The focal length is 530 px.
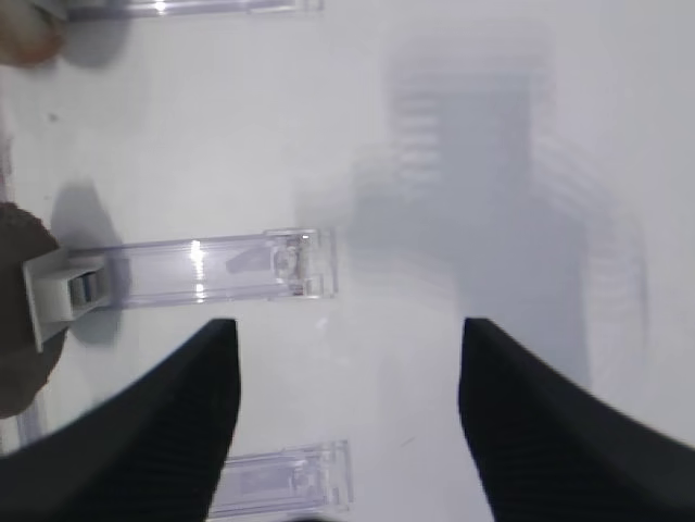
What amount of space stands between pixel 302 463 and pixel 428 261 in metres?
0.136

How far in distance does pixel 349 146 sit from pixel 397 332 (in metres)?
0.105

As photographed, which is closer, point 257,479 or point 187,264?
point 187,264

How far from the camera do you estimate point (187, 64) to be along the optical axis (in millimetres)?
267

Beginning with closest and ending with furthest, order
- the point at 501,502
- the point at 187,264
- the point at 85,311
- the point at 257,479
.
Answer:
the point at 501,502 < the point at 85,311 < the point at 187,264 < the point at 257,479

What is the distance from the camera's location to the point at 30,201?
27.6 centimetres

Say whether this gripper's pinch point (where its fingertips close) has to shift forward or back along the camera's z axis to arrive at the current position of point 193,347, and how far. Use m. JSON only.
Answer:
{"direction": "back", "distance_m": 0.021}

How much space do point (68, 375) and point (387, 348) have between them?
6.86 inches

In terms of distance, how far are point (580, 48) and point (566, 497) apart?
259mm

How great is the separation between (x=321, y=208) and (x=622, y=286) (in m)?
0.172

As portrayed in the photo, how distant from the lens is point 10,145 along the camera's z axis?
0.271 meters

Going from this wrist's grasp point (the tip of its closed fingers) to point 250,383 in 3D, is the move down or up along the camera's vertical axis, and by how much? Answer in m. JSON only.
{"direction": "down", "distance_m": 0.052}

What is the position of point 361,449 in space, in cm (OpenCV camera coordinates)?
(0.6, 11.7, 30.5)

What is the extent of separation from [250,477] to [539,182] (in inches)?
9.05

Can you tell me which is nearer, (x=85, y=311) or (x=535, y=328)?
(x=85, y=311)

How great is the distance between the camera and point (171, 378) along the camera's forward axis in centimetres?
8.9

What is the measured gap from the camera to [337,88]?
0.892ft

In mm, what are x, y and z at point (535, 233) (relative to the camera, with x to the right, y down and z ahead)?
(100, -6, 288)

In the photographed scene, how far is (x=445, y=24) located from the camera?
26.9cm

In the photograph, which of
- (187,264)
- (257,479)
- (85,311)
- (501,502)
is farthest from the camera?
(257,479)

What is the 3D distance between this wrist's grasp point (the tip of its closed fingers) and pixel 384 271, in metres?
0.167

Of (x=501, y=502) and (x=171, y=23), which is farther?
(x=171, y=23)

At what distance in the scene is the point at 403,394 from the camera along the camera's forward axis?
11.83 inches

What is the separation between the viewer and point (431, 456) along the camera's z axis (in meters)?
0.307

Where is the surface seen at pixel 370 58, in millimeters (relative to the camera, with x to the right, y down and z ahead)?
(10, -94, 270)

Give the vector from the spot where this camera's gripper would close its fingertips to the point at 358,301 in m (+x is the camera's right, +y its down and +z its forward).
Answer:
(0.005, 0.007, 0.168)

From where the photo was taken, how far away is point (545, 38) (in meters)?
0.272
